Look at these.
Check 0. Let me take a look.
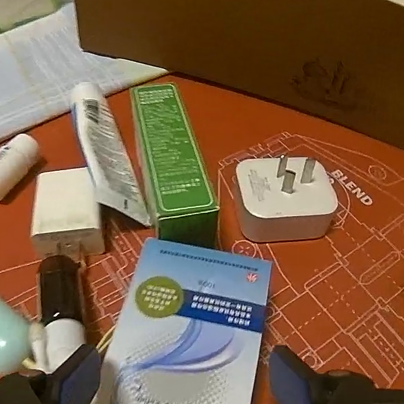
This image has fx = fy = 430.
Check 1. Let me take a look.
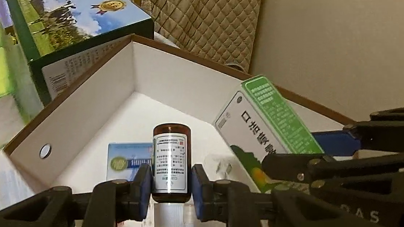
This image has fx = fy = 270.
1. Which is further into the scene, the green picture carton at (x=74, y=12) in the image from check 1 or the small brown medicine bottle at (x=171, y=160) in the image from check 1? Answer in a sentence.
The green picture carton is deeper.
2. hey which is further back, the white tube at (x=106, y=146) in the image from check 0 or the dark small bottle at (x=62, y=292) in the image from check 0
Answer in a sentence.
The white tube is deeper.
